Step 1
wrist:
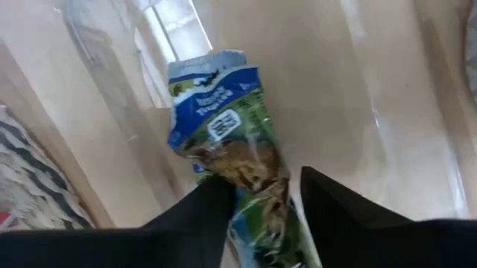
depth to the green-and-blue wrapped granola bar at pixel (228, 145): 8.6 cm
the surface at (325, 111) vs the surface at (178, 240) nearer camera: the surface at (178, 240)
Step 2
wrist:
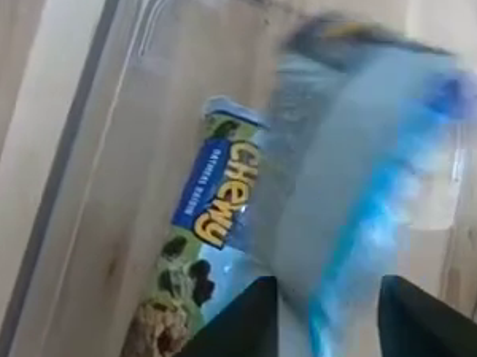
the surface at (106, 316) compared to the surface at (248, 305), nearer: the surface at (248, 305)
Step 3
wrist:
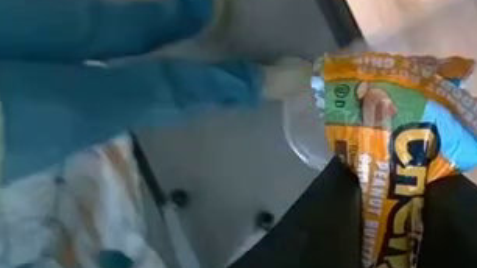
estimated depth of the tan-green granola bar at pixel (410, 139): 8.6 cm
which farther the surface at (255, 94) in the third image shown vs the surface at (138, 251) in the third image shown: the surface at (138, 251) in the third image shown
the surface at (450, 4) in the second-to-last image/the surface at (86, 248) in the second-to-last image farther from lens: the surface at (450, 4) in the second-to-last image
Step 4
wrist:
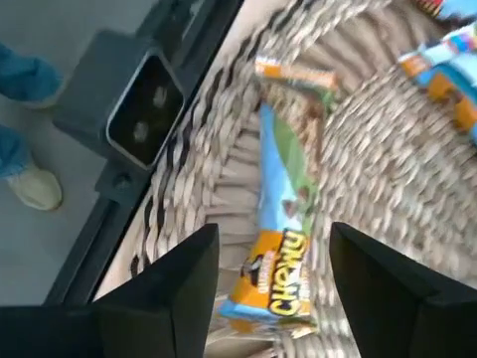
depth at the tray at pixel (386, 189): 15.4 cm
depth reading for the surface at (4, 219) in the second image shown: 15.9 cm
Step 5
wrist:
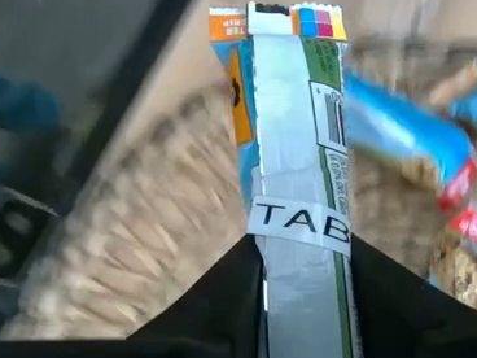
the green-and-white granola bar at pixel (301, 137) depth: 10.3 cm
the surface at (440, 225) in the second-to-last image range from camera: 14.6 cm
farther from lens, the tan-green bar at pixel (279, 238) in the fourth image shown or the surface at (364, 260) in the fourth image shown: the tan-green bar at pixel (279, 238) in the fourth image shown
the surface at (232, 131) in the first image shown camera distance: 8.6 cm
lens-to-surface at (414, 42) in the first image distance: 11.1 cm
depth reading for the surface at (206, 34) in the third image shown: 156.7 cm
